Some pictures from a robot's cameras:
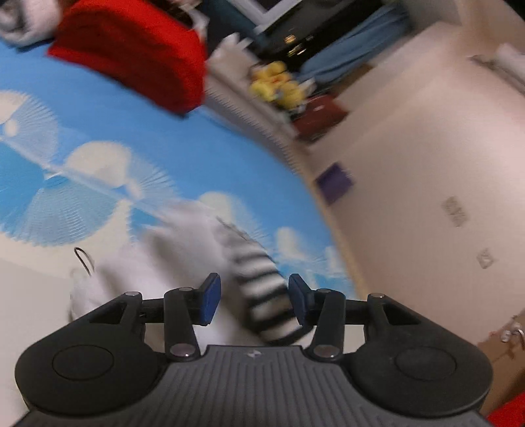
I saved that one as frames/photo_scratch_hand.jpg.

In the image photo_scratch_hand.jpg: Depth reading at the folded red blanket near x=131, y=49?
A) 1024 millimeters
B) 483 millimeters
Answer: B)
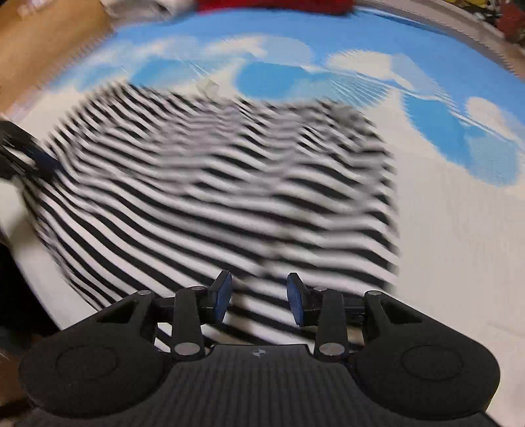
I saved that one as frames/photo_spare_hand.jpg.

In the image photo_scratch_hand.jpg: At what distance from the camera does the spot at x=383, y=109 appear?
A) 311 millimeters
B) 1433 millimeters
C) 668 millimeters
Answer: B)
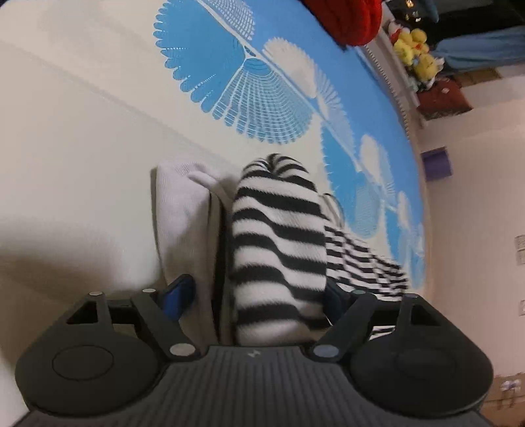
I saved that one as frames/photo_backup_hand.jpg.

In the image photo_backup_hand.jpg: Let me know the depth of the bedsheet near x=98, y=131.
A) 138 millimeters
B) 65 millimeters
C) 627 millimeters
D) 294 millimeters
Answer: A)
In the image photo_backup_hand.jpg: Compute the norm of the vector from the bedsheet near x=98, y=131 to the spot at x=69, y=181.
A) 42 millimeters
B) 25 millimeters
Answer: A)
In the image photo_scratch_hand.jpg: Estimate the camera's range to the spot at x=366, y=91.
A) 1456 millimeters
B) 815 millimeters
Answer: A)
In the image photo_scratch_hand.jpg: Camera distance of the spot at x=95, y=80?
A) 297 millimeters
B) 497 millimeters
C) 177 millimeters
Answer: B)
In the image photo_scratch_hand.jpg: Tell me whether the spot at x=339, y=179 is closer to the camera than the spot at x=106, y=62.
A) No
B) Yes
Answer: A)
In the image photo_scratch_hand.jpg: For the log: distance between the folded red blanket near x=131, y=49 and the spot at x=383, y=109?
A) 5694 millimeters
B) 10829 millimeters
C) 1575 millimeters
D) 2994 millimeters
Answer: C)
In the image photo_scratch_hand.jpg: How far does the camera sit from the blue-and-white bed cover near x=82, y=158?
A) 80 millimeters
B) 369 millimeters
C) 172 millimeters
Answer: B)
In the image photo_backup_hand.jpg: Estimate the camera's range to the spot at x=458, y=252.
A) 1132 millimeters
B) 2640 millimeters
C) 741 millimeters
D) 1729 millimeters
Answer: A)
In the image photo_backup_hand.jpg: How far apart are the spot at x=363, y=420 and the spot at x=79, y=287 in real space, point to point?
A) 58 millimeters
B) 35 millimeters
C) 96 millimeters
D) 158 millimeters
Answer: D)
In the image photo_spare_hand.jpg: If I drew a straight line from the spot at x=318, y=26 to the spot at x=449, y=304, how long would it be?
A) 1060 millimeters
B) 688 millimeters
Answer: B)
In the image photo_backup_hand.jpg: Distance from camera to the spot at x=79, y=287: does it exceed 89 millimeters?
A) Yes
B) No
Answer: A)
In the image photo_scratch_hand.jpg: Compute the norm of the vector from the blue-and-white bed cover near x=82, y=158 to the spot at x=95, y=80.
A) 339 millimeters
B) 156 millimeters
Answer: A)
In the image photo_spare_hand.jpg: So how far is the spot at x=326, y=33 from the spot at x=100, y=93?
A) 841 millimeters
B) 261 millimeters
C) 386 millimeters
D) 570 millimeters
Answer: D)
